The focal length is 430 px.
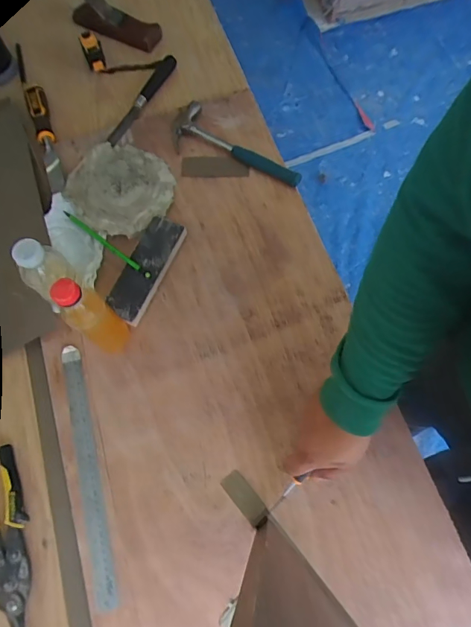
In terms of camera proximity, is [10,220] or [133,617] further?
[10,220]

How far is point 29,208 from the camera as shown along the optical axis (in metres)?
0.702

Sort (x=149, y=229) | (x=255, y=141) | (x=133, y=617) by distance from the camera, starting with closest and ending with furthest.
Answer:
(x=133, y=617) → (x=149, y=229) → (x=255, y=141)

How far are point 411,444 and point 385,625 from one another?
0.709ft

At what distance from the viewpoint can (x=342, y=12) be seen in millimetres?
1842

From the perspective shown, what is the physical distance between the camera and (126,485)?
1.855ft

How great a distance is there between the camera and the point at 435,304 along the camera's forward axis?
36.4cm

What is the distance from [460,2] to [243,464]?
214.2 centimetres

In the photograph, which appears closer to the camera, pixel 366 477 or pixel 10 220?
pixel 366 477

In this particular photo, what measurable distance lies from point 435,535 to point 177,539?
327mm

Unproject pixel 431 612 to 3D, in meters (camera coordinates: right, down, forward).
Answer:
(0.236, 0.359, 0.511)

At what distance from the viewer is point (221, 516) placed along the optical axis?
0.556 m

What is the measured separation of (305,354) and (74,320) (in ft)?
1.050

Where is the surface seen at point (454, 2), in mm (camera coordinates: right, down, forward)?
(932, -1326, 1814)

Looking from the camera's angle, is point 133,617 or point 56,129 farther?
point 56,129

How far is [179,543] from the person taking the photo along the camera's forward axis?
54.6 cm

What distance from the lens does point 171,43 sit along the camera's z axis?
2.706 feet

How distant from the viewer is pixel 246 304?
2.119 ft

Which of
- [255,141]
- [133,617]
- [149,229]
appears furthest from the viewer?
[255,141]

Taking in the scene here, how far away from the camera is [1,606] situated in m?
0.509

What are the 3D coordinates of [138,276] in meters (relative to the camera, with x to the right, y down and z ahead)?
(-0.148, -0.057, 0.654)

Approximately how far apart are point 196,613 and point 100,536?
15.1 centimetres

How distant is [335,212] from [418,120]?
1.686 ft
